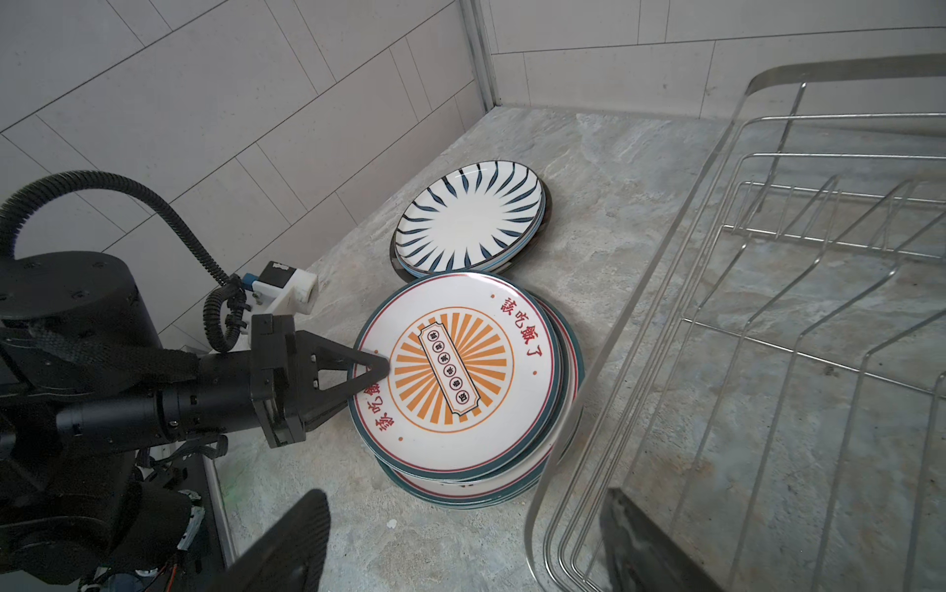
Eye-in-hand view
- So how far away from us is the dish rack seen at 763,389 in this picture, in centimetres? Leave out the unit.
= 24.3
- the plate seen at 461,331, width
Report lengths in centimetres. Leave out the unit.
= 14.8
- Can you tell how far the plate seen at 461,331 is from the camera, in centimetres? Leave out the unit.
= 31.2
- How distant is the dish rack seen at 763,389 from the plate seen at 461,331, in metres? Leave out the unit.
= 0.235
